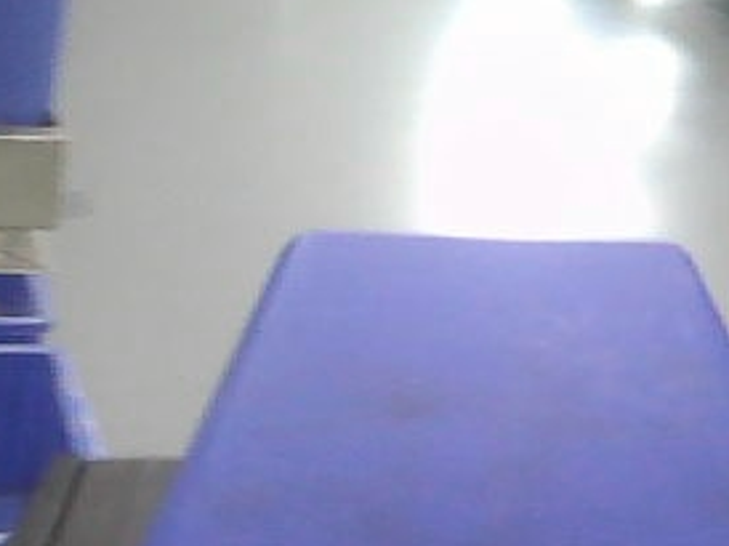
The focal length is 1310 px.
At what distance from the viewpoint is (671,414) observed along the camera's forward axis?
0.302 ft

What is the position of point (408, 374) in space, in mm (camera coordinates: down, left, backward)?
(8, -3, -99)

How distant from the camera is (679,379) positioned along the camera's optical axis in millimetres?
96

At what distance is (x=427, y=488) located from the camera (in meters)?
0.085

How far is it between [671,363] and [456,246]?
2.7 cm

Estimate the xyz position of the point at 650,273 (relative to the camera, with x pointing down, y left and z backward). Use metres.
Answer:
(0.000, -0.024, -0.111)

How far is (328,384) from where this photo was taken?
0.322 ft

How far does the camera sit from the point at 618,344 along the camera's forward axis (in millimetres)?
101

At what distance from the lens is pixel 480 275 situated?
4.42 inches

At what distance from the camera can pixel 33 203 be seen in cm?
90.5

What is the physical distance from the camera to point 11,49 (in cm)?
86.4

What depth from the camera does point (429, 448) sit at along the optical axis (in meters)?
0.090

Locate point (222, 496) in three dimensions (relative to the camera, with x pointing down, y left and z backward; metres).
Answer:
(0.014, 0.009, -0.084)
